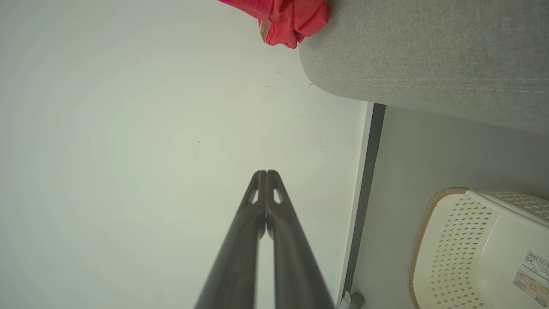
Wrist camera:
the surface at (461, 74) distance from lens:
6 inches
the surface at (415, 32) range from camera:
6 inches
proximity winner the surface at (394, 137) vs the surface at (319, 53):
the surface at (319, 53)
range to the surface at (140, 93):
22 inches
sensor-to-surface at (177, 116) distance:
24 inches
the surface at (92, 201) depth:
27 inches
